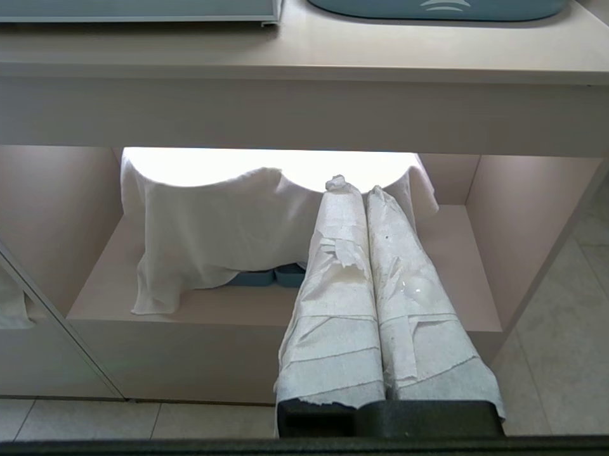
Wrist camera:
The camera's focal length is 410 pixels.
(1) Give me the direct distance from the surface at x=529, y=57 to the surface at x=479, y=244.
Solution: 530 mm
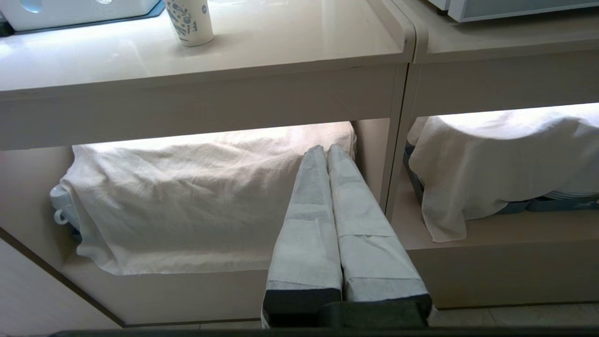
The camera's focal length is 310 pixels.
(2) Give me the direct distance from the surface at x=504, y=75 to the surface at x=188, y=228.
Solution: 722 mm
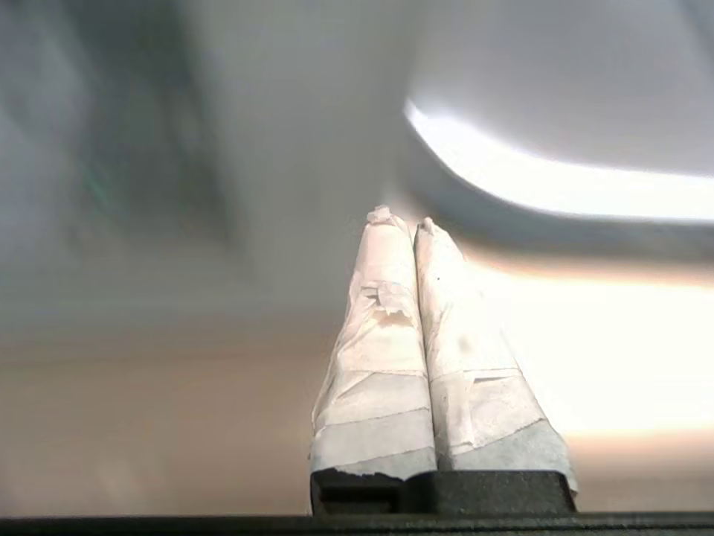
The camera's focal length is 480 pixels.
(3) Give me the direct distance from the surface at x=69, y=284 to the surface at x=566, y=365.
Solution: 290 mm
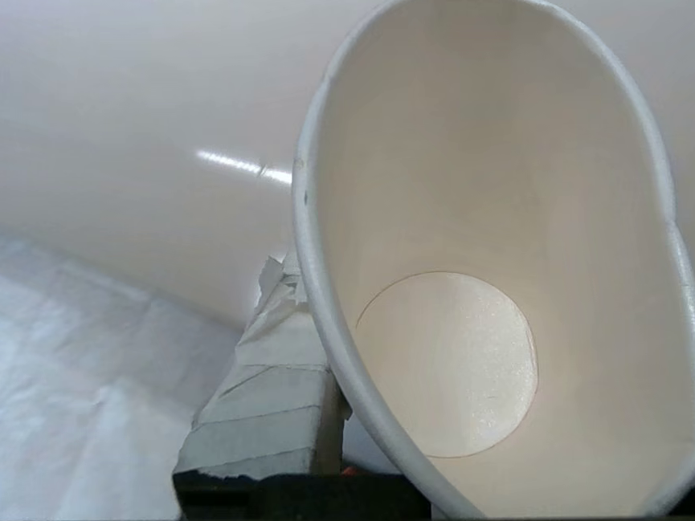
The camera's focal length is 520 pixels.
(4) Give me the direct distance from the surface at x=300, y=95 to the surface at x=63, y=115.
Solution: 196 mm
